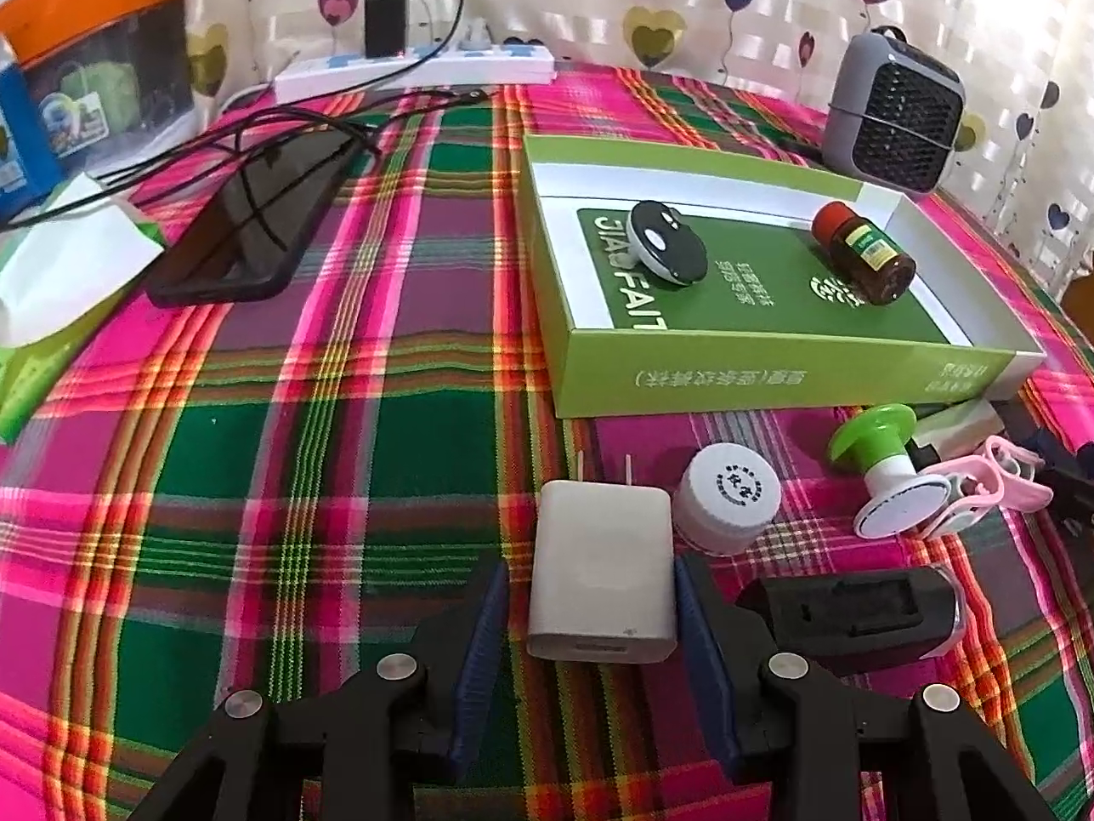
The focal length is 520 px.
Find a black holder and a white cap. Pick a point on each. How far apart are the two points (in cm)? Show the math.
Black holder: pixel (850, 607), depth ≈ 11.2 cm
White cap: pixel (728, 491), depth ≈ 13.1 cm
Difference in the image plane ≈ 4.0 cm
Depth difference = 13.1 - 11.2 = 1.9 cm
Distance = √(difference in the image plane² + depth difference²) = √(4.0² + 1.9²) = 4.4 cm
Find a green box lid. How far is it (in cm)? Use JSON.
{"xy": [756, 362], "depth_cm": 15.2}
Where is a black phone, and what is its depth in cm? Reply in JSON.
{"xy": [256, 227], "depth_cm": 19.6}
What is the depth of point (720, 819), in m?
0.095
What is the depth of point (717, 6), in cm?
41.8
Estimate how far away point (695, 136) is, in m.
0.351
